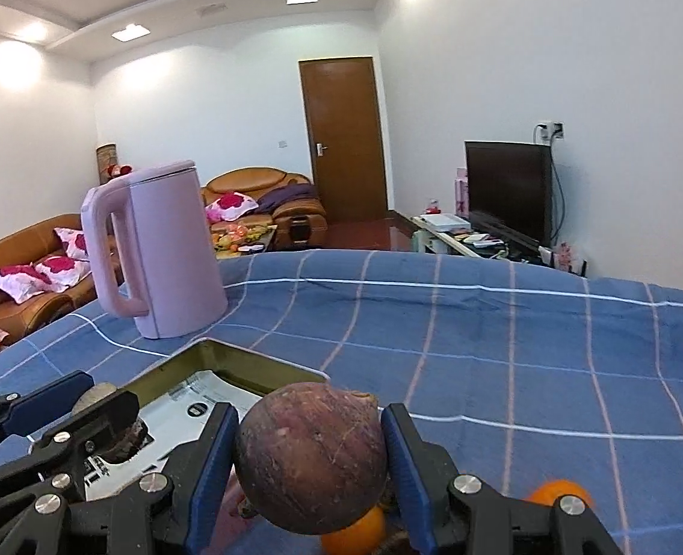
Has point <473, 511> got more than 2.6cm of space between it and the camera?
yes

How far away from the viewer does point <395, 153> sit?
411.8cm

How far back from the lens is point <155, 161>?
390.5cm

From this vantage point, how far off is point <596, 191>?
122.2cm

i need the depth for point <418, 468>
7.7cm

